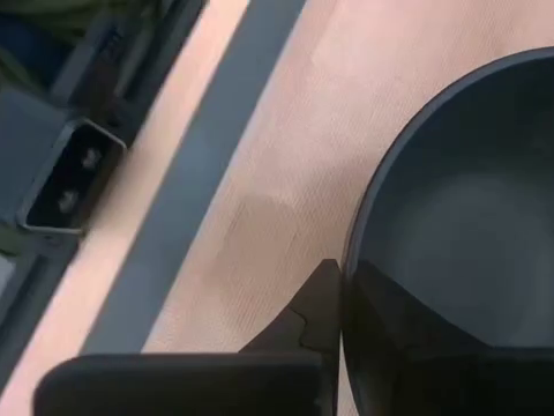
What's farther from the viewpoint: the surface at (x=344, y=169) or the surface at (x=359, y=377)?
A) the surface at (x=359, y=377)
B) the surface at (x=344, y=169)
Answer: B) the surface at (x=344, y=169)
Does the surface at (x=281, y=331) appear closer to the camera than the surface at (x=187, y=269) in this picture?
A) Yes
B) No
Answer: A) Yes
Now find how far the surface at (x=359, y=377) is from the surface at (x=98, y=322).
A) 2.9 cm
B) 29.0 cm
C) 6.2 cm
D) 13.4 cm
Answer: D) 13.4 cm
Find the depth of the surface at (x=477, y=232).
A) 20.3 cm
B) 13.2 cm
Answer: B) 13.2 cm
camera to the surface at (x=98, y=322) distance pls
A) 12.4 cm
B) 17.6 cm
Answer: B) 17.6 cm
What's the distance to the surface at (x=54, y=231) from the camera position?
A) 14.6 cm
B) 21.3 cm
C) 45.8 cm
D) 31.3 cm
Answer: A) 14.6 cm
